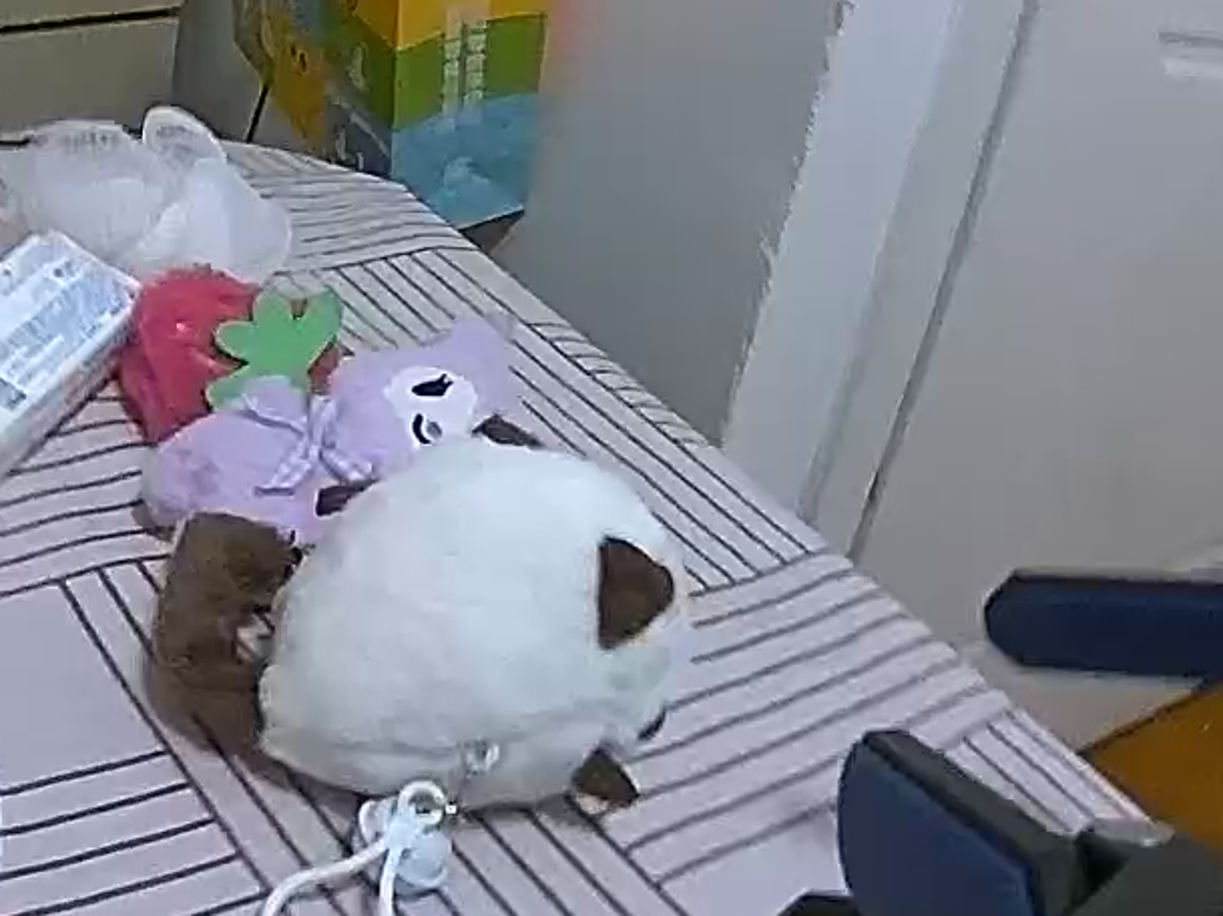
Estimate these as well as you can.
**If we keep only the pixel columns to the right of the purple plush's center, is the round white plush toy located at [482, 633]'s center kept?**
yes

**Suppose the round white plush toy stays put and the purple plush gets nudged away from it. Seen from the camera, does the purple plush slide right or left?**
left

